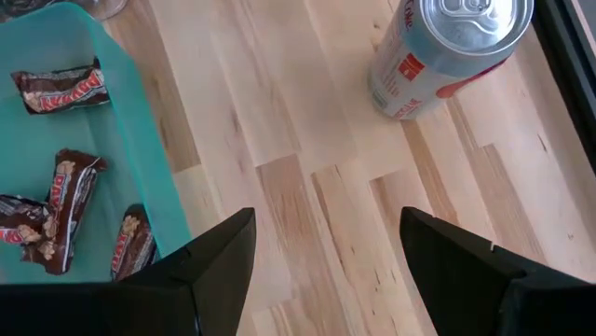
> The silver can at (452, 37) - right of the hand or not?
yes
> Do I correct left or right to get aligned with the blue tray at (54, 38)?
left
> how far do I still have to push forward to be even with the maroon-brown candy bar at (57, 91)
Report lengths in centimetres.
16.3cm
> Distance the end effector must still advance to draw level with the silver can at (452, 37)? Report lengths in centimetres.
6.2cm
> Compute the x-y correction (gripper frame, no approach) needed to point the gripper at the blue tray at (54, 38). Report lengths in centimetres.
21.0cm to the left, 6.8cm up
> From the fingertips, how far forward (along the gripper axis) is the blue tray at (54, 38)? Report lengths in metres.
0.162m
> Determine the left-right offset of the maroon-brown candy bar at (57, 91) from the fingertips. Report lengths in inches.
8.7in to the left
